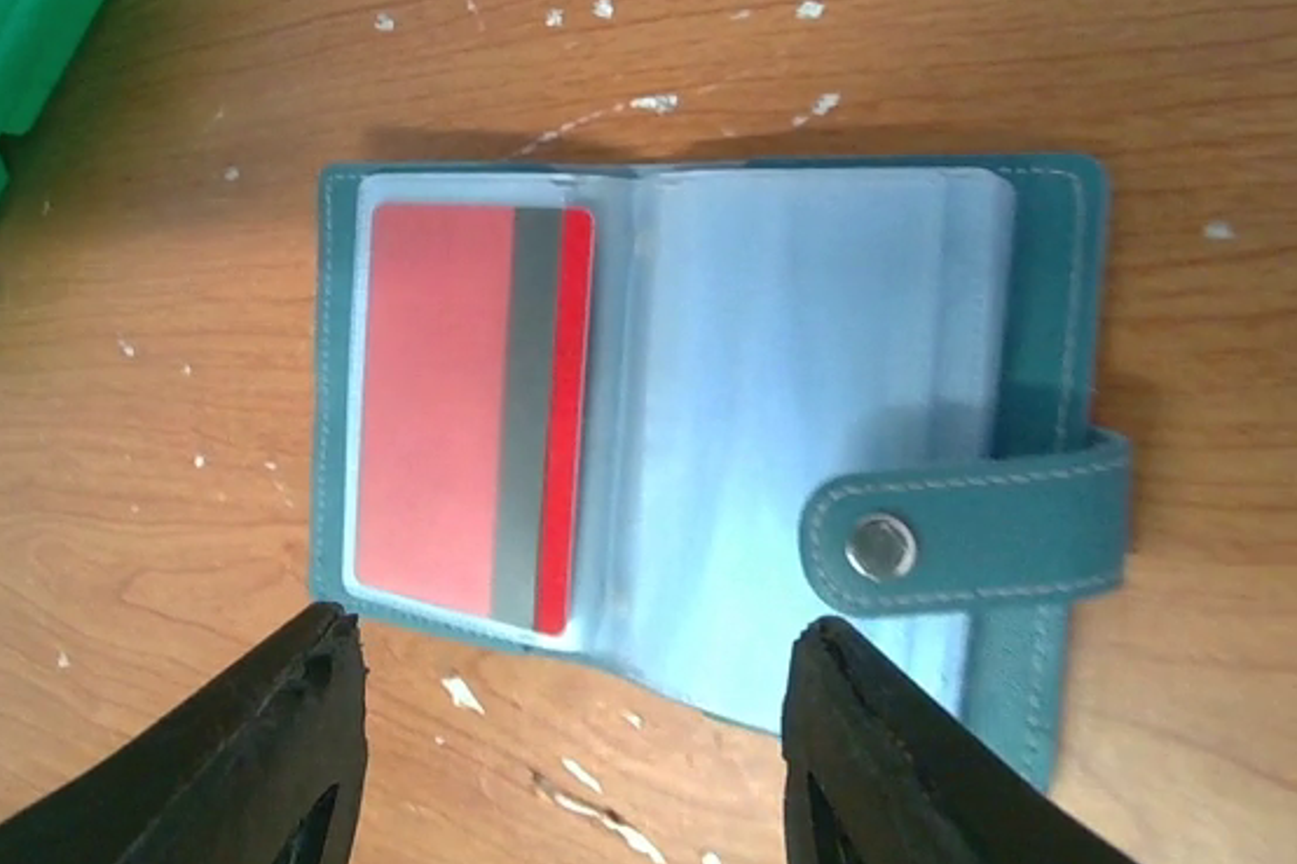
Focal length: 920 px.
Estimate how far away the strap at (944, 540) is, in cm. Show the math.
Real size ≈ 4.6 cm
Endpoints: (806, 566), (1126, 506)
Size in the image = √((1126 − 806)² + (566 − 506)²) = 326 px
Distance = focal length × real size / size in the image = 920 × 4.6 / 326 = 13.0 cm
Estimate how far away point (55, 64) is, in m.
0.295
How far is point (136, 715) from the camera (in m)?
0.286
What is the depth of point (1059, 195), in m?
0.139
